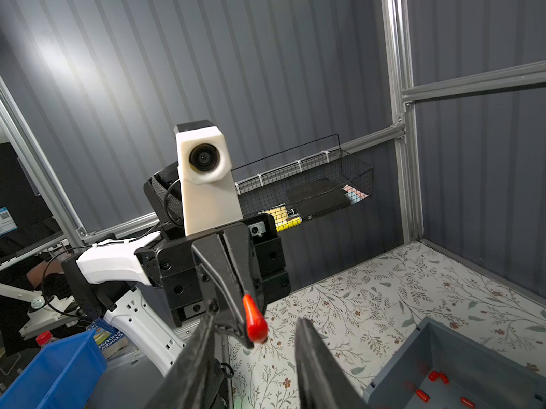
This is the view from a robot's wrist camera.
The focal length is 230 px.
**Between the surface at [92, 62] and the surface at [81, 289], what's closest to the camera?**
The surface at [81, 289]

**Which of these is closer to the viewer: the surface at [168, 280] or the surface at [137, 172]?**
The surface at [168, 280]

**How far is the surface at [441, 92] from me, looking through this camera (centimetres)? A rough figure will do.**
60 cm

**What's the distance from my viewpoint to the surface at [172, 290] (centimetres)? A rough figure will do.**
16 cm

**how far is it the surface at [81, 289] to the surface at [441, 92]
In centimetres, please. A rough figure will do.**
88 cm

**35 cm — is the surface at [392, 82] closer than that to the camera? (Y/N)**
N

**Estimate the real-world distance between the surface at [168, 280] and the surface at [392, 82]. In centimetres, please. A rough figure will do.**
80 cm

